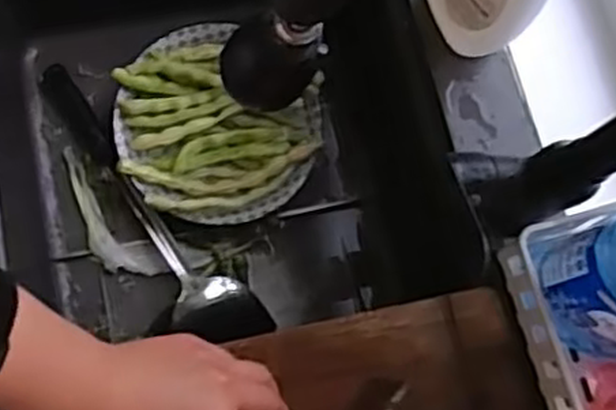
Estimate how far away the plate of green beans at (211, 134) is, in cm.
78.8
